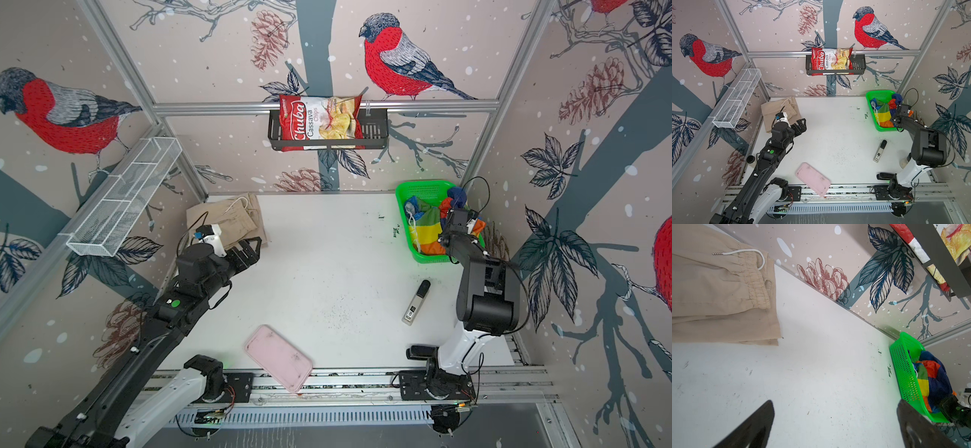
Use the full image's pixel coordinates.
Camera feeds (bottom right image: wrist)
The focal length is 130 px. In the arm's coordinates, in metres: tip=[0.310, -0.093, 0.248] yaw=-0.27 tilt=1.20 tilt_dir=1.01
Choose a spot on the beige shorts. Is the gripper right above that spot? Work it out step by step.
Beige shorts: at (705, 291)
Going straight down, the gripper lands at: (762, 423)
Offset right in the picture ≈ -0.174 m
Offset up in the picture ≈ 0.195 m
Picture right, in the arm's axes = (cos(yaw), sin(yaw)) = (cos(-0.27), sin(-0.27)) = (0.964, -0.267)
Picture up, in the arm's axes = (-sin(yaw), cos(yaw)) = (0.267, 0.964)
Move = offset right × picture right + offset up × picture up = -0.174 × (0.964, -0.267) + 0.195 × (0.267, 0.964) = (-0.116, 0.234) m
New position = tip + move = (0.310, -0.093) + (-0.116, 0.234) = (0.194, 0.141) m
Distance to move = √((-0.116)² + 0.234²) = 0.261 m
Lined up (within 0.02 m)? 0.261 ≥ 0.02, so no
